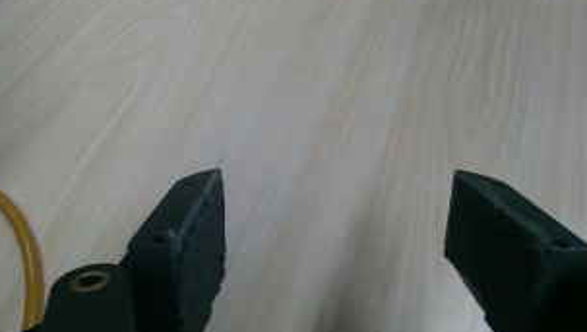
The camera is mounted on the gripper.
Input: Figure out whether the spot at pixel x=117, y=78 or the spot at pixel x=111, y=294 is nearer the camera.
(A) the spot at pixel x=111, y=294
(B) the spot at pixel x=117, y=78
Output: A
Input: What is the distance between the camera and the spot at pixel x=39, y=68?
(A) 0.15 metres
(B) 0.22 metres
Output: B
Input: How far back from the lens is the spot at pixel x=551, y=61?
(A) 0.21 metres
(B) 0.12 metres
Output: A
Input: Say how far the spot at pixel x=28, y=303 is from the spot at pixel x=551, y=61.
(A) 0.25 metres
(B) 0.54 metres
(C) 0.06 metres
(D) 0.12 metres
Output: A
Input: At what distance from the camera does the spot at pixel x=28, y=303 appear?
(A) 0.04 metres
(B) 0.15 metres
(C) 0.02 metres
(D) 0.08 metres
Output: B
